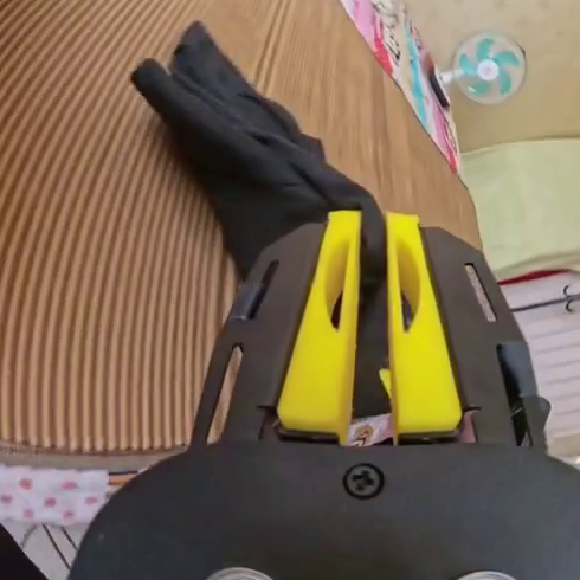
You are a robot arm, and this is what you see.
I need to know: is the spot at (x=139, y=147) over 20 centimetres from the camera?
yes
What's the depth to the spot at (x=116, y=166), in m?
Approximately 0.235 metres.
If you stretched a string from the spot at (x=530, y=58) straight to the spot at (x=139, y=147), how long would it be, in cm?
roughly 217.5 centimetres
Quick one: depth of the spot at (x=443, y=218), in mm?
Roughly 965 millimetres.
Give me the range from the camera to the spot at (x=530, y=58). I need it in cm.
That's 126.2 centimetres.
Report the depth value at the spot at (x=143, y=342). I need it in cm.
About 24.2 centimetres from the camera.
